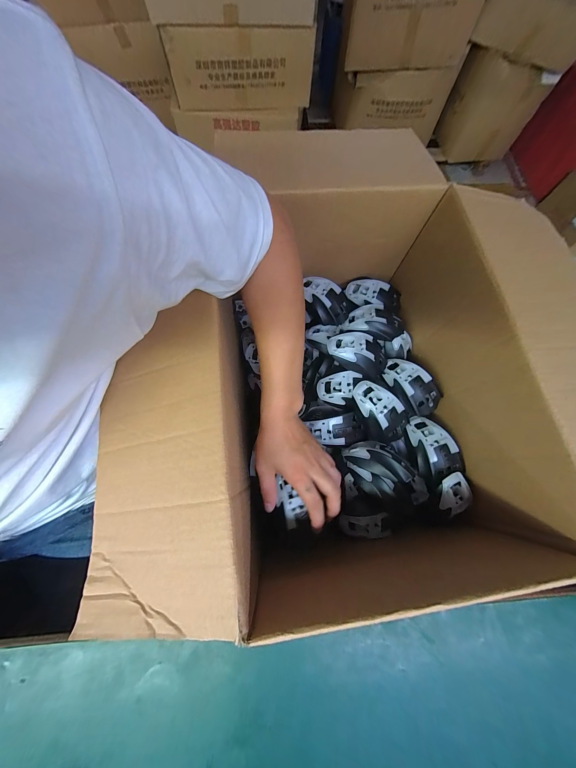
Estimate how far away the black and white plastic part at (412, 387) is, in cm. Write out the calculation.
Edge pixels: (389, 359), (432, 414)
Physical size ≈ 12.3 cm
Apparent size = √((432 - 389)² + (414 - 359)²) = 70 px
Focal length ≈ 260 px
Distance from the camera = focal length · physical size / apparent size = 260 · 12.3 / 70 = 45.7 cm
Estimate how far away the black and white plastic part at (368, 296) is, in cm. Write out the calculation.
Edge pixels: (342, 289), (400, 298)
Physical size ≈ 12.0 cm
Apparent size = √((400 - 342)² + (298 - 289)²) = 59 px
Distance from the camera = focal length · physical size / apparent size = 260 · 12.0 / 59 = 52.9 cm
